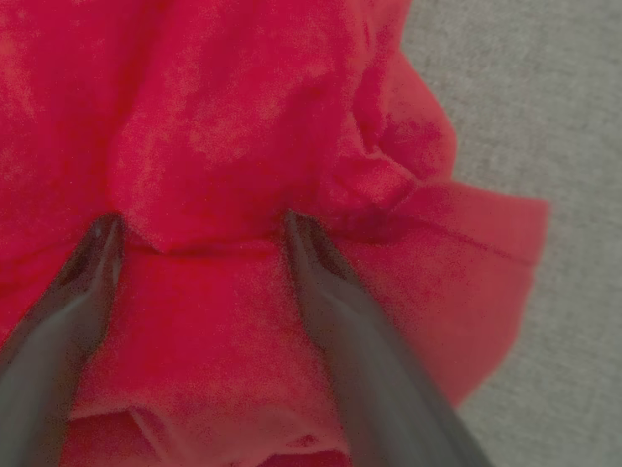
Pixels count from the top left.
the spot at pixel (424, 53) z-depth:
14.0 centimeters
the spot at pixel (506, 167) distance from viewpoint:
14.1 centimeters
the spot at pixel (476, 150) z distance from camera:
14.0 centimeters
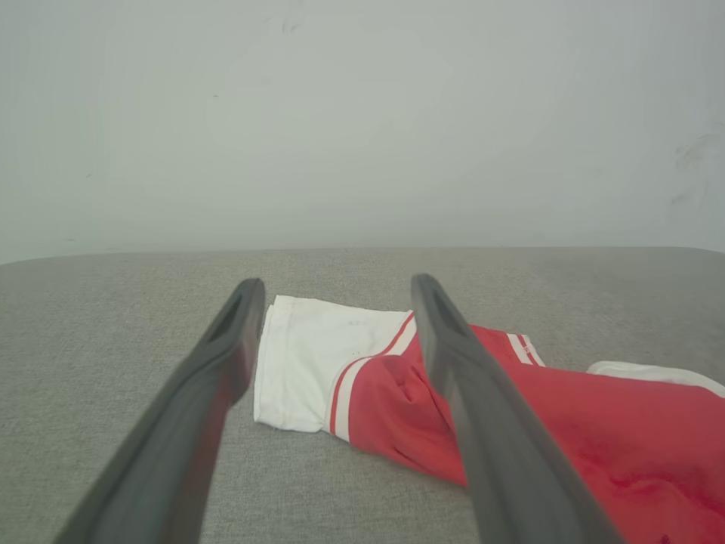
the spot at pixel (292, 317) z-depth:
32.5 centimeters
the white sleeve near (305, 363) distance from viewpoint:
28.0 centimeters
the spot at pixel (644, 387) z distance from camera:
21.7 centimeters
